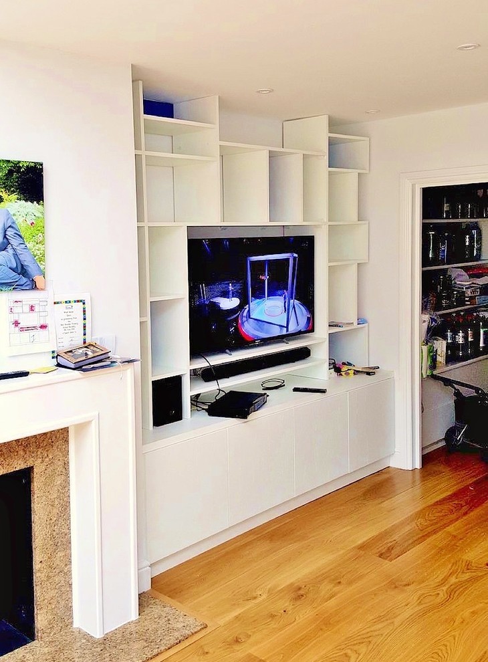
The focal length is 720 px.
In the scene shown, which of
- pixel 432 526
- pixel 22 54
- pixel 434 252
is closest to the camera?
pixel 22 54

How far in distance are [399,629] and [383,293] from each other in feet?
8.06

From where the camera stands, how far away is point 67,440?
2947 mm

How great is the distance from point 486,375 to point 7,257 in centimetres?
424

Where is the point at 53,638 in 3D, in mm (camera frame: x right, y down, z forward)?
(-778, 1255, 2924)

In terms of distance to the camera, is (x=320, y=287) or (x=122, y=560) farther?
(x=320, y=287)

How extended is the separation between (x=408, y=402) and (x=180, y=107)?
2.45 metres

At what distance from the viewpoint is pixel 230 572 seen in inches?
138

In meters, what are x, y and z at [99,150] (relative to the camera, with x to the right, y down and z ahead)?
(-0.61, -0.76, 3.04)

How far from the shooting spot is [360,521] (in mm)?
4070

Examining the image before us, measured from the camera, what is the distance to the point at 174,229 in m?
3.65

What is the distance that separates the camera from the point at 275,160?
14.5 feet

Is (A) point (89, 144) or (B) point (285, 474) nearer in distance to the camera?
(A) point (89, 144)

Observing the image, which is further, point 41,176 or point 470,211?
point 470,211

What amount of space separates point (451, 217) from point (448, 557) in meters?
2.60

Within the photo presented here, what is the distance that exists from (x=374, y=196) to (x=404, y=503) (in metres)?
2.02

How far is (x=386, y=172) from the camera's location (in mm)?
4770

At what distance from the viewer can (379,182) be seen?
481 cm

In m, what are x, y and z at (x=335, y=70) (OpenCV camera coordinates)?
(0.42, -1.20, 3.31)

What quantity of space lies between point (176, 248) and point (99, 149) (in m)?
0.76

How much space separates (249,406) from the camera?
3.82 meters

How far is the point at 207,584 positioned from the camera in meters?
3.39

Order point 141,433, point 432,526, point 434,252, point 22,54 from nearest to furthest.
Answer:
point 22,54 → point 141,433 → point 432,526 → point 434,252
